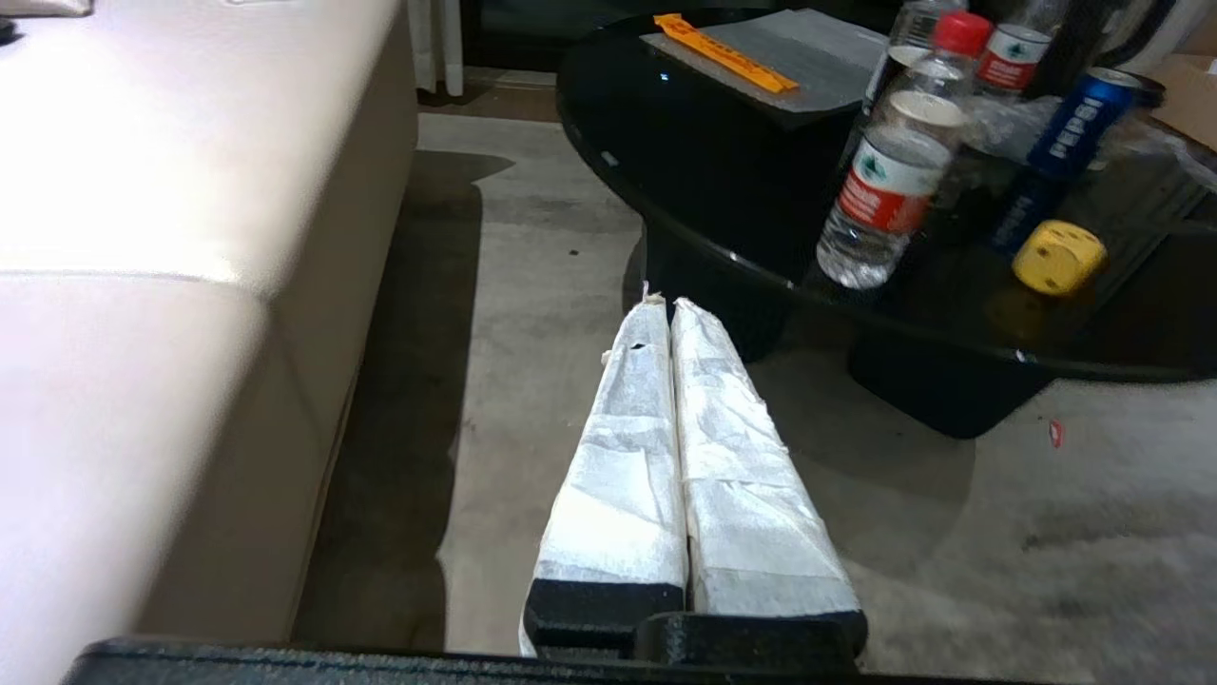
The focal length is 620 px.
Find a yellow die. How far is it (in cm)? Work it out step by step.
Position in the image: (1062, 253)
Edges: (1034, 288), (1082, 228)
Size in pixels = √((1082 - 1034)² + (288 - 228)²) = 77 px
True size ≈ 6.5 cm
Distance from the camera = focal length × true size / size in pixels = 620 × 6.5 / 77 = 52.3 cm
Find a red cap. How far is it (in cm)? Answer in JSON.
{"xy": [961, 31], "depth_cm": 39.8}
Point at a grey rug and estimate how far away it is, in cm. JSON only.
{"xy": [1029, 548], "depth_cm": 87.2}
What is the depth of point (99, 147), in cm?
55.4
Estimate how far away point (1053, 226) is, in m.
0.55
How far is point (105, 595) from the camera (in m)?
0.30
